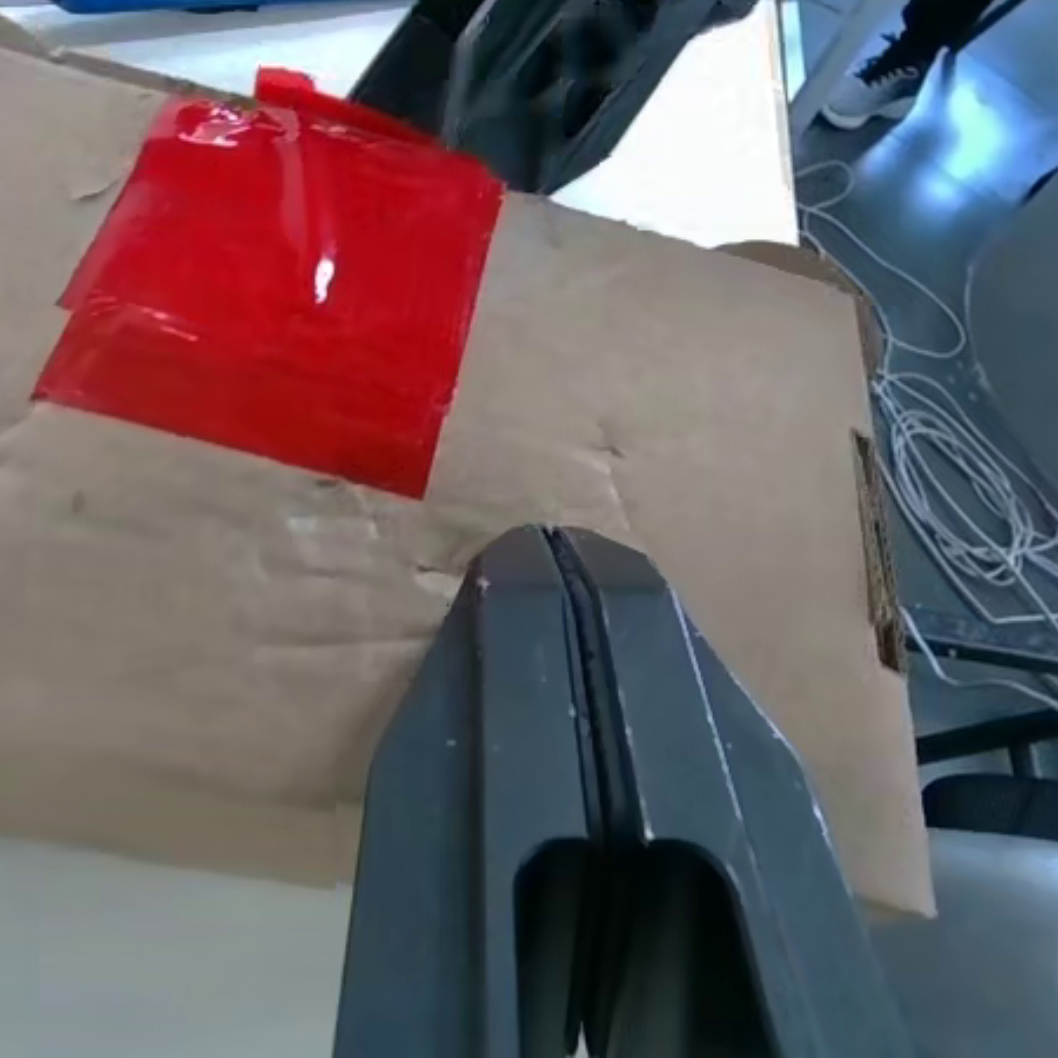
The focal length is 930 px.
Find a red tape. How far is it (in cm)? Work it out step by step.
Location: (269, 295)
Edge pixels: (103, 226), (469, 322)
Apparent size = sqrt((469 - 103)^2 + (322 - 226)^2) = 378 px
Physical size: about 4.5 cm
Distance = focal length * physical size / apparent size = 930 * 4.5 / 378 = 11.1 cm
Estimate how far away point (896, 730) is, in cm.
11.3
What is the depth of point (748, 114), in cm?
32.2
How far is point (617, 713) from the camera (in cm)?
6.7
